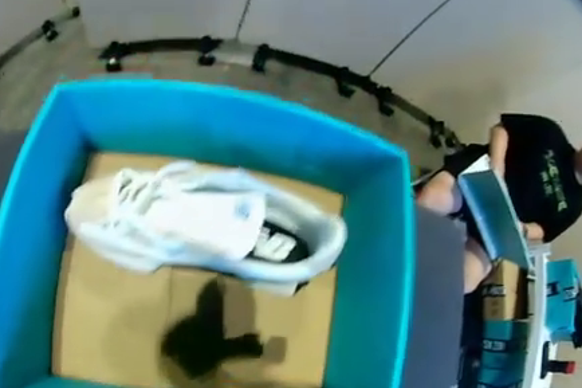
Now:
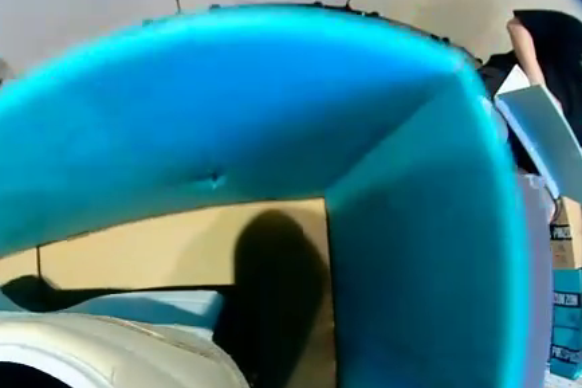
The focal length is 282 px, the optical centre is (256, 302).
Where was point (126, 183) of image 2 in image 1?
[288, 154]
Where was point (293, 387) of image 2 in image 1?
hidden
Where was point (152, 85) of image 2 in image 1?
[335, 136]
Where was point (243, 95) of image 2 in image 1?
[349, 147]
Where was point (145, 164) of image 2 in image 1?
[304, 152]
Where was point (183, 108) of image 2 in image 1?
[334, 143]
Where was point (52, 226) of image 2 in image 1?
[229, 155]
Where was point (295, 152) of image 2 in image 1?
[347, 168]
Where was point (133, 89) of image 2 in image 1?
[331, 134]
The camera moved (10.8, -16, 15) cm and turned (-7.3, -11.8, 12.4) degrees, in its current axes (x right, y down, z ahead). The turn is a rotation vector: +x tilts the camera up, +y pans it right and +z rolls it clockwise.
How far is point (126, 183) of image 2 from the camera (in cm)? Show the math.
Match in image 1: (288, 154)
Lens distortion: too large to triangulate
Depth by eye ~ 10.7 cm
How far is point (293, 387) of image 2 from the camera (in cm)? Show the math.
Match in image 1: hidden, so can't triangulate
Depth by eye ~ 18.3 cm
